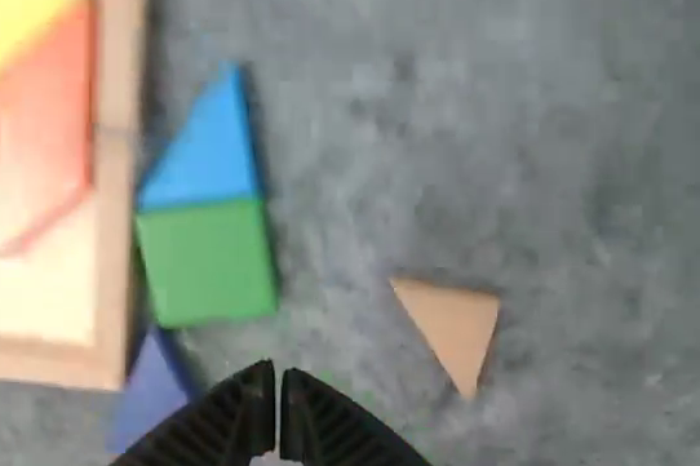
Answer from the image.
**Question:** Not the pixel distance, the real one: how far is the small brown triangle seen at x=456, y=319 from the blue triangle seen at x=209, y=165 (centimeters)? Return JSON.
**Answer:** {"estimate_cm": 8.4}

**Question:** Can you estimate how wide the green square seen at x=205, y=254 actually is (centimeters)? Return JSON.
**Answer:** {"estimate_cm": 3.5}

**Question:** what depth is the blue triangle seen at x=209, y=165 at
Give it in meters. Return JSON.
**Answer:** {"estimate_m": 0.154}

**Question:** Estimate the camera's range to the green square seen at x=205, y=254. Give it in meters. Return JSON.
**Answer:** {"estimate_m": 0.161}

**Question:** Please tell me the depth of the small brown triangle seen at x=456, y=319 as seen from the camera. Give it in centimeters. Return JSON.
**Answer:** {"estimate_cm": 17.4}

